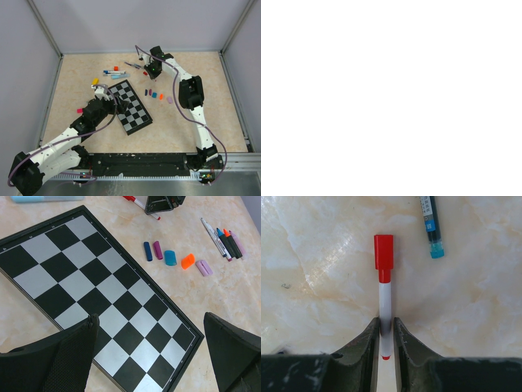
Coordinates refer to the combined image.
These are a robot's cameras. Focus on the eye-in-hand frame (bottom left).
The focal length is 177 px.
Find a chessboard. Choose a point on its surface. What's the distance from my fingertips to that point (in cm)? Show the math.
Where the fingertips would meet: at (152, 316), depth: about 14.9 cm
Chessboard: at (79, 277), depth: about 25.5 cm
Ahead = object depth - fingertip depth = 25.5 - 14.9 = 10.6 cm
Right of the fingertips: about -10.6 cm
Down from the fingertips: about -4.3 cm
Total distance = sqrt(ahead^2 + right^2 + down^2) = sqrt(10.6^2 + (-10.6)^2 + (-4.3)^2) = 15.6 cm
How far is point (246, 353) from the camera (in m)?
0.083
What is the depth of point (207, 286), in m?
0.432
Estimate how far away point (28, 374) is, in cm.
6.2
